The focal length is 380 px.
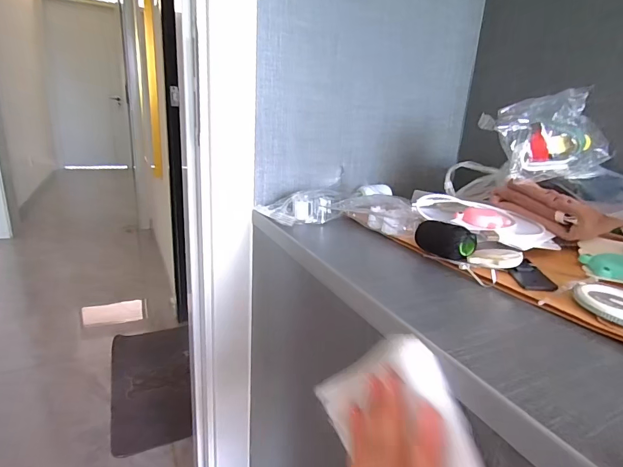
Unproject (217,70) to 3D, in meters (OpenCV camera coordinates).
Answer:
(-0.108, -0.188, 0.432)

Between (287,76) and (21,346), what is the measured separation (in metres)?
1.83

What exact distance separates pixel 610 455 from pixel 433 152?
1.663 ft

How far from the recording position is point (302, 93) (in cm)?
48.3

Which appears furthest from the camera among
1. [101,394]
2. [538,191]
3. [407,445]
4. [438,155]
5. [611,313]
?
[101,394]

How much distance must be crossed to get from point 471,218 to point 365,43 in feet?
0.92

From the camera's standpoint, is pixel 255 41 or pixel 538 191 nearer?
pixel 538 191

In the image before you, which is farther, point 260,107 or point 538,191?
point 260,107

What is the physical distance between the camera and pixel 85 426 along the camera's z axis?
1103mm

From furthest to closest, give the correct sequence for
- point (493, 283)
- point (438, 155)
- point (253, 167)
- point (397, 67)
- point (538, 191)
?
point (438, 155) → point (397, 67) → point (253, 167) → point (538, 191) → point (493, 283)

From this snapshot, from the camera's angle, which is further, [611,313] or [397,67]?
[397,67]

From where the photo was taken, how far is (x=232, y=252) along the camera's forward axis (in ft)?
1.67

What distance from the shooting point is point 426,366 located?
0.716ft

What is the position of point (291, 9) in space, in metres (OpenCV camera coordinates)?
(-0.024, -0.263, 0.441)

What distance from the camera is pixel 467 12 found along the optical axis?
0.55m

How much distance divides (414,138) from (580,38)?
228mm

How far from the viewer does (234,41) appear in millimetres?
428

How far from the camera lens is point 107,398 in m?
1.21

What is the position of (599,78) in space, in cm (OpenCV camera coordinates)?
(34.4, -18.6, 45.0)

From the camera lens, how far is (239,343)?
56.0 cm

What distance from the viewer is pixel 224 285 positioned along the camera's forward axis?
522mm

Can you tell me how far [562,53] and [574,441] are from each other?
1.643 ft

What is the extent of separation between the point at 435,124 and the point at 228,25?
0.34 meters
